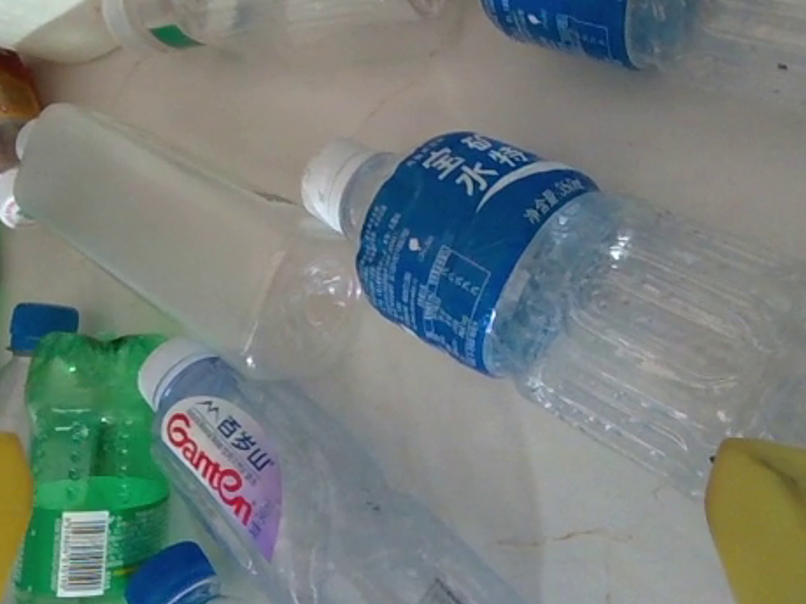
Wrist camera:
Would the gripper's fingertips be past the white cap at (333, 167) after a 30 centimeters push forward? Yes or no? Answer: yes
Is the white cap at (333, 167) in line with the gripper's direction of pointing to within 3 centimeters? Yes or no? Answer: yes
